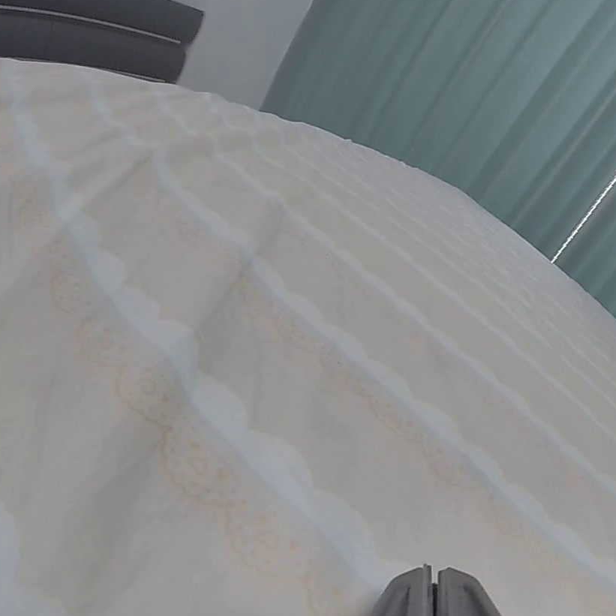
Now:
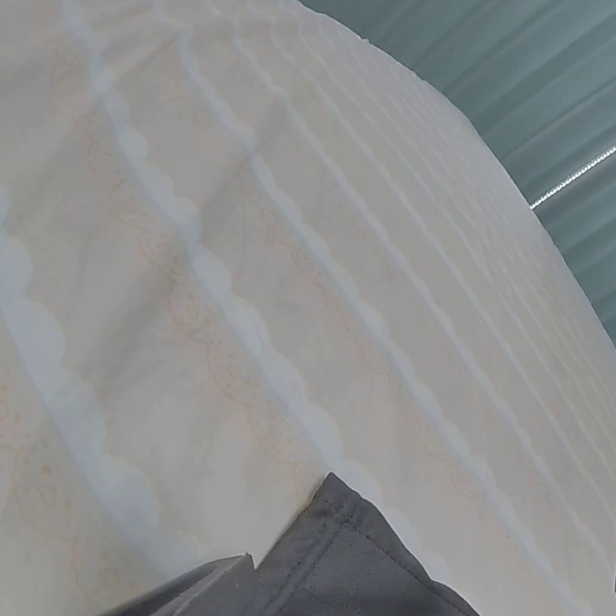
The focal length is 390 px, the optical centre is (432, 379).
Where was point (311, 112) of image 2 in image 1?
[311, 209]
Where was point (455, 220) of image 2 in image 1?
[489, 288]
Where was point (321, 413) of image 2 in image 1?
[402, 566]
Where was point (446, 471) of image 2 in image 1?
[574, 589]
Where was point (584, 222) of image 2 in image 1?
[605, 262]
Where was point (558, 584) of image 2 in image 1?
out of view
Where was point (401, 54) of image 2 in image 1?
[385, 152]
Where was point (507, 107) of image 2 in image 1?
[498, 173]
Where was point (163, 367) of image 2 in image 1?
[165, 554]
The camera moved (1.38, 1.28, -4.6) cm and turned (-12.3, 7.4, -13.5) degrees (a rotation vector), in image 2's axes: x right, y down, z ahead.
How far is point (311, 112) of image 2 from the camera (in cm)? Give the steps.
Same point in image 1: (311, 209)
Lens distortion: too large to triangulate
Estimated depth ~ 28.5 cm
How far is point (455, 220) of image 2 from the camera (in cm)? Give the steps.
Same point in image 1: (489, 288)
Lens distortion: too large to triangulate
Estimated depth ~ 42.9 cm
